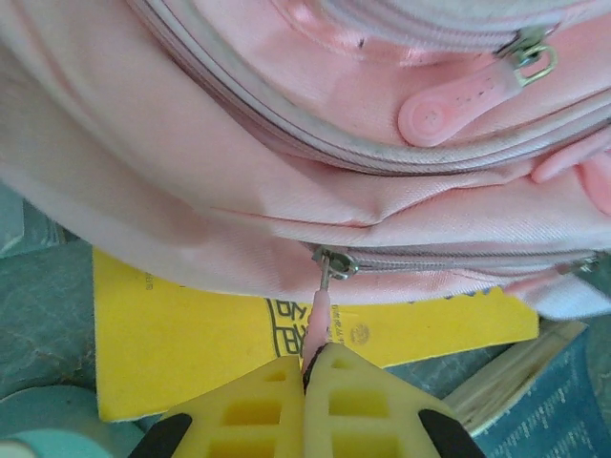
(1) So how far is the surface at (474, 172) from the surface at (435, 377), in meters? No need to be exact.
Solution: 0.13 m
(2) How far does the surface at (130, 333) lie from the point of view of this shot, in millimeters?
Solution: 132 mm
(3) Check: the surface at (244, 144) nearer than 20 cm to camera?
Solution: Yes
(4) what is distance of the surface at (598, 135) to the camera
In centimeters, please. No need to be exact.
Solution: 10 cm
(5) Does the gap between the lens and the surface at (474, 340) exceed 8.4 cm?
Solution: Yes
